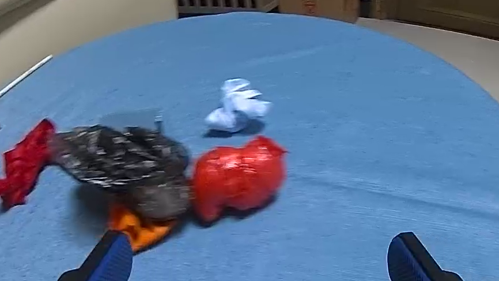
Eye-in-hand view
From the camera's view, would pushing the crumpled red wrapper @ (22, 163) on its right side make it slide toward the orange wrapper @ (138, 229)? no
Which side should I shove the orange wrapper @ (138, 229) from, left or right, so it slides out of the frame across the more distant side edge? left
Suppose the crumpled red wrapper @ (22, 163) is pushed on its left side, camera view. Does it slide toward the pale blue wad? yes
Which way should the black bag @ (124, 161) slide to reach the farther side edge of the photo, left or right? right
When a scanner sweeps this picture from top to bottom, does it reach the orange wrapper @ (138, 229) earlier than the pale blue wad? no
